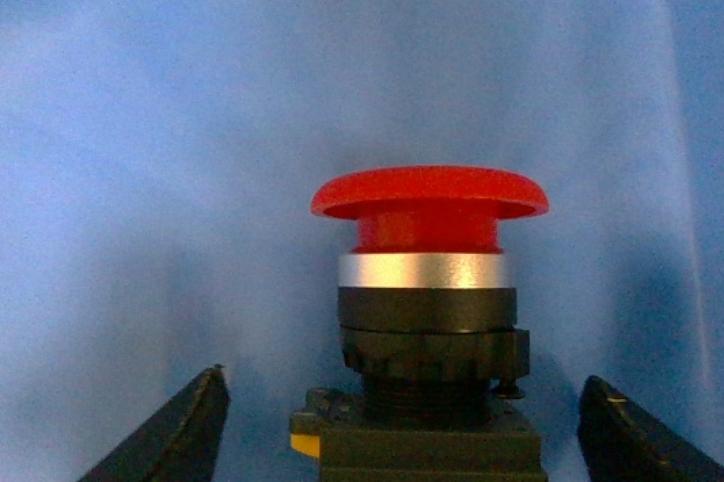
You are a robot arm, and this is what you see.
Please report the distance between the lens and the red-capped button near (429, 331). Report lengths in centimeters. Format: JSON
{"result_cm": 8.7}

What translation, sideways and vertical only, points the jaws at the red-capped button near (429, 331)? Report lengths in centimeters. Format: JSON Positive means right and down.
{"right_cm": 0.5, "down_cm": -1.6}

